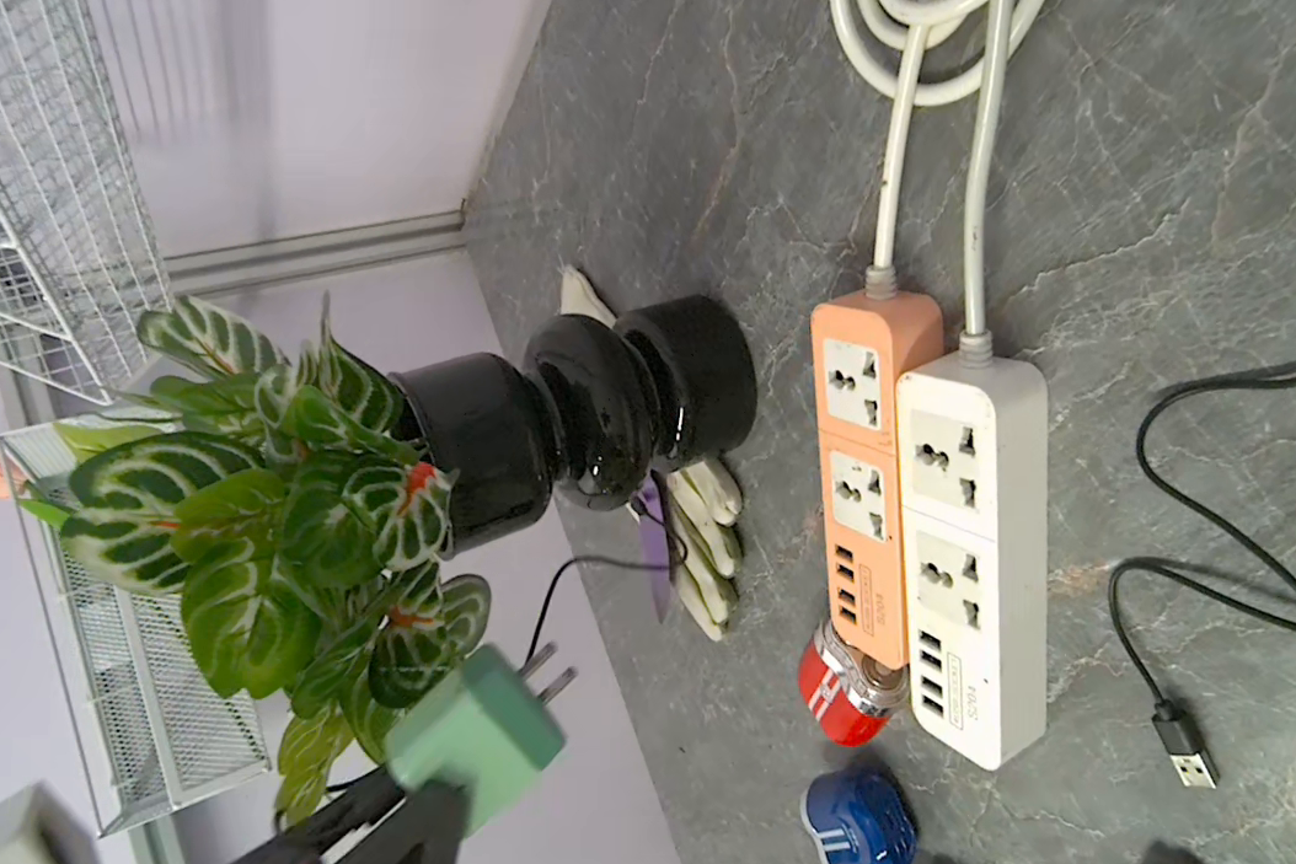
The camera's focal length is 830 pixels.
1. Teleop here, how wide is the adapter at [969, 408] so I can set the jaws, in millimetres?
Approximately 55mm.
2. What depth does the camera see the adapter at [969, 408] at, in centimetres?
Roughly 30.4cm.
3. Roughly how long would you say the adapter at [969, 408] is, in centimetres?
It measures roughly 16.0cm.
